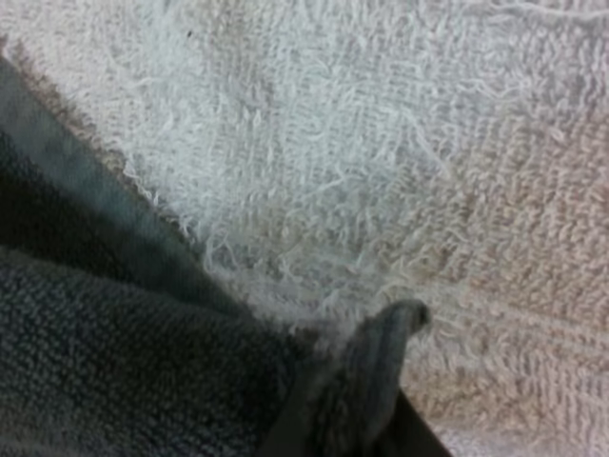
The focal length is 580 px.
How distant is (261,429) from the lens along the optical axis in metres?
0.12

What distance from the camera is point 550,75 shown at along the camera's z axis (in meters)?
0.12

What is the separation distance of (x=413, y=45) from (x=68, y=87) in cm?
8.8

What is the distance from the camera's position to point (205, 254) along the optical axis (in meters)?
0.15

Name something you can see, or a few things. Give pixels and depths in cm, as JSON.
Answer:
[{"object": "towel", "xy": [115, 353], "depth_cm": 12.4}]

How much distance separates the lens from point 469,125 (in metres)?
0.12

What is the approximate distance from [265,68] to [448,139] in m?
0.04

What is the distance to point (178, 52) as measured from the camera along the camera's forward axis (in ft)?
0.45

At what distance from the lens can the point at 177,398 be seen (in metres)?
0.12

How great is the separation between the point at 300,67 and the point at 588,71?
5.9cm

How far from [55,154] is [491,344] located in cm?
11.9

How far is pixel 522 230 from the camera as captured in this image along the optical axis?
5.05 inches

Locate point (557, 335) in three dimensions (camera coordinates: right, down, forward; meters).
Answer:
(0.056, 0.023, 0.134)

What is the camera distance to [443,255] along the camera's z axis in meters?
0.14

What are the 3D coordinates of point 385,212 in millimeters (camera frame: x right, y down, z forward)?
(17, -6, 135)
